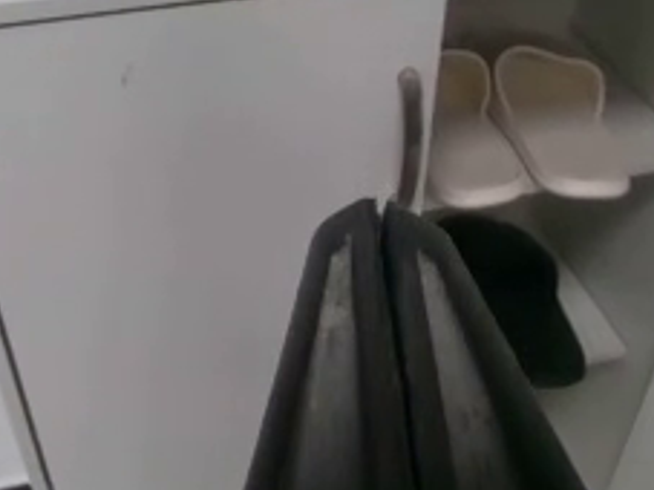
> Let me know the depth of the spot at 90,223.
16.4 inches.
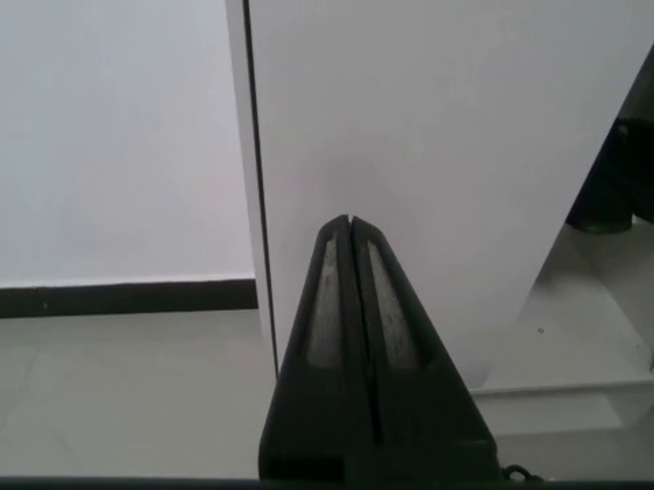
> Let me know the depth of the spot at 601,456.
22.6 inches.
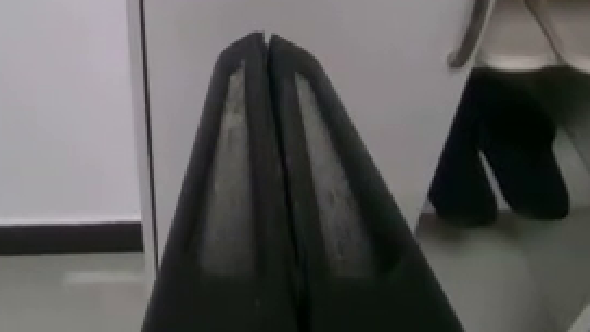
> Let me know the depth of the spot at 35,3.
26.2 inches.
